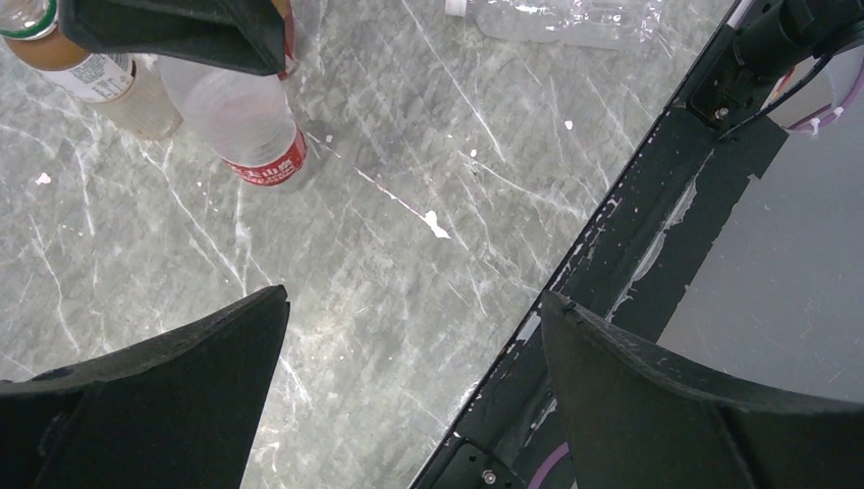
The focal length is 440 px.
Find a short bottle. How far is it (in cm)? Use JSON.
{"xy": [229, 102], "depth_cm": 25.4}
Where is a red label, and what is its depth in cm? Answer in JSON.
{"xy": [268, 175], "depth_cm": 34.9}
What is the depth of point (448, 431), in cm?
40.3
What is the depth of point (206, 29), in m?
0.147
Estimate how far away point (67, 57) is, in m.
0.284
